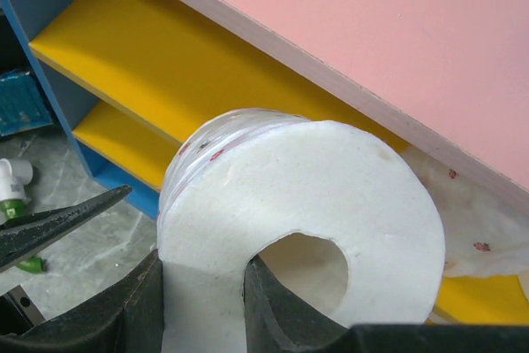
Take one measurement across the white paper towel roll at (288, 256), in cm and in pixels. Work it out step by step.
Actual size ~ 9.8 cm
Opposite edges: (162, 261), (444, 250)
Size in the image = sqrt((444 - 162)**2 + (261 - 250)**2) = 282 px
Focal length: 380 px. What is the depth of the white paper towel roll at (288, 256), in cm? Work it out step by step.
Distance from the camera = focal length * actual size / size in the image = 380 * 9.8 / 282 = 13.2 cm
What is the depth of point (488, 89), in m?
0.152
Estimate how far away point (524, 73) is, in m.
0.156
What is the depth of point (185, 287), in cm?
13.2
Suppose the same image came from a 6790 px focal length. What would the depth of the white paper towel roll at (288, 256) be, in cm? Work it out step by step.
Distance from the camera = focal length * actual size / size in the image = 6790 * 9.8 / 282 = 236.0 cm
